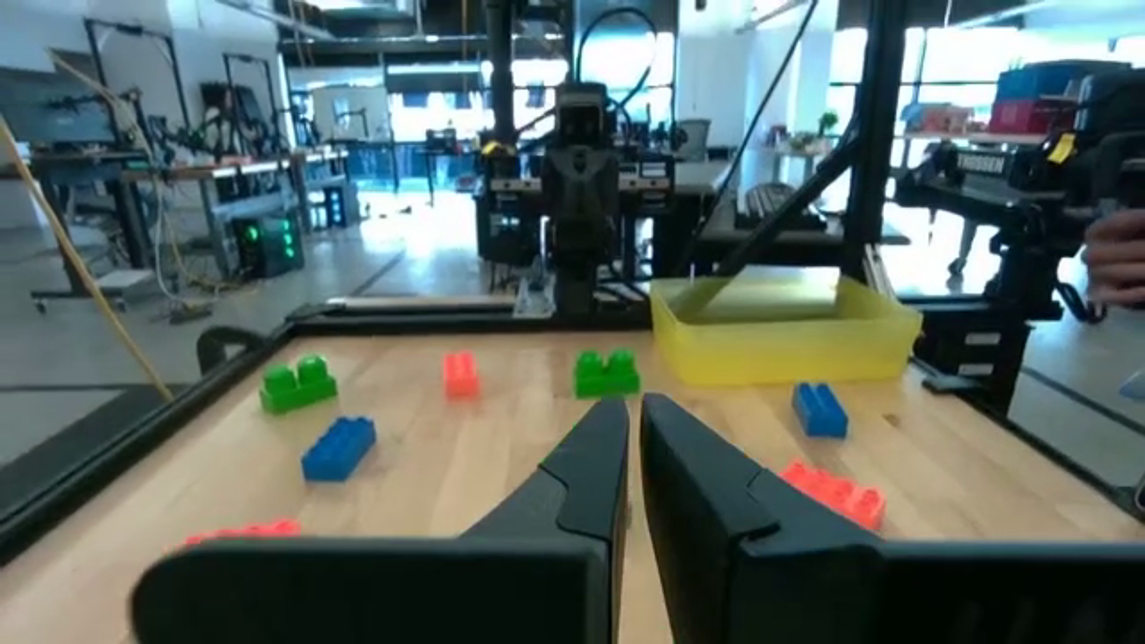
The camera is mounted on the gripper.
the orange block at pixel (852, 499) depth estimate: 372 mm
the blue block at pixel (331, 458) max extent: 65 mm
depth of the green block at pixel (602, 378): 563 mm
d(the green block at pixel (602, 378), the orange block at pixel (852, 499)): 253 mm
